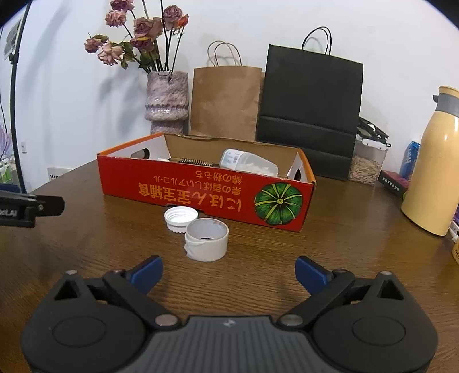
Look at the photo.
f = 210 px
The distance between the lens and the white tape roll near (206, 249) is 20.2 cm.
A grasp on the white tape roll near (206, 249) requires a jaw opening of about 4.2 cm.
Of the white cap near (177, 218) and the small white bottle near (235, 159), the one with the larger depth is the small white bottle.
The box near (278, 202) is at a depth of 25.6 cm.
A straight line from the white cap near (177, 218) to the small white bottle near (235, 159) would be 13.0 cm long.
